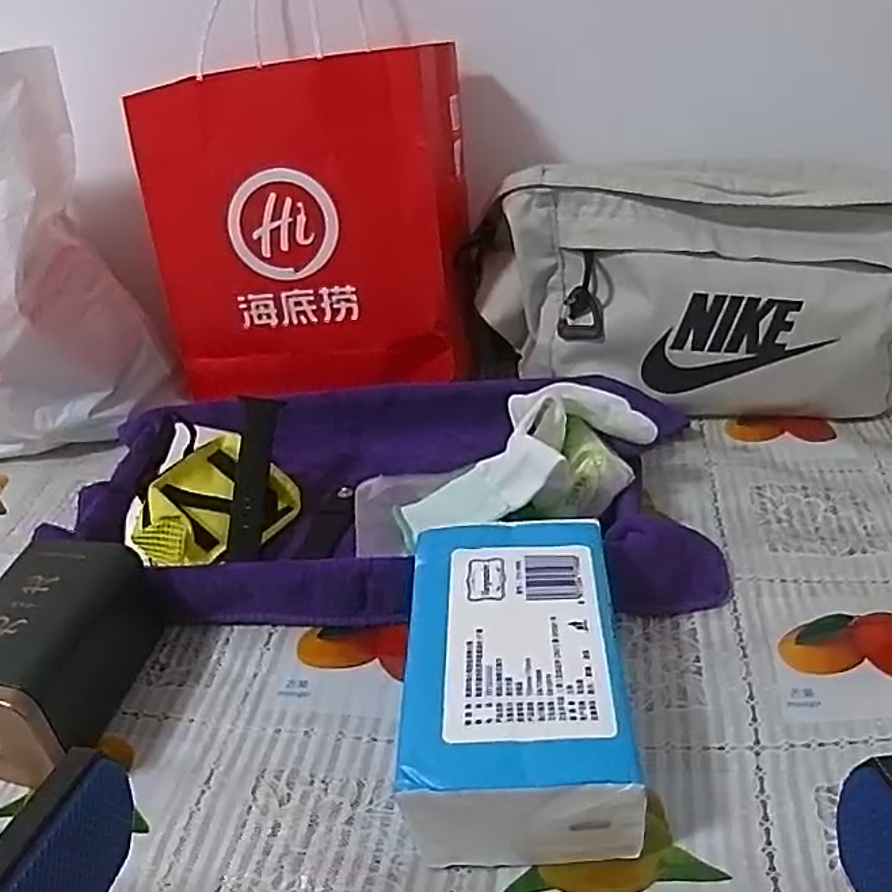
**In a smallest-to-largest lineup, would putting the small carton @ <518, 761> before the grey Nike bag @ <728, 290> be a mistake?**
No.

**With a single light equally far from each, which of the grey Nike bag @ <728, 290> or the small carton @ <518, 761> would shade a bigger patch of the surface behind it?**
The grey Nike bag.

